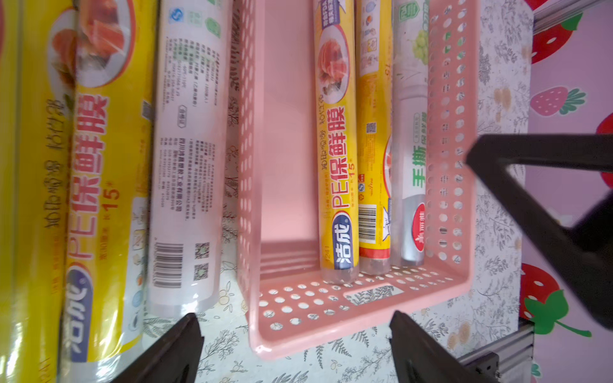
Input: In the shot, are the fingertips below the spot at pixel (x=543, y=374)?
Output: No.
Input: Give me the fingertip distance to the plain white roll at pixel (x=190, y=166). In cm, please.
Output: Around 11 cm to the plain white roll at pixel (x=190, y=166).
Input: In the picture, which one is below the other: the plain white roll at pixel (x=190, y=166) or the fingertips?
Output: The fingertips appear below the plain white roll at pixel (x=190, y=166) in the picture.
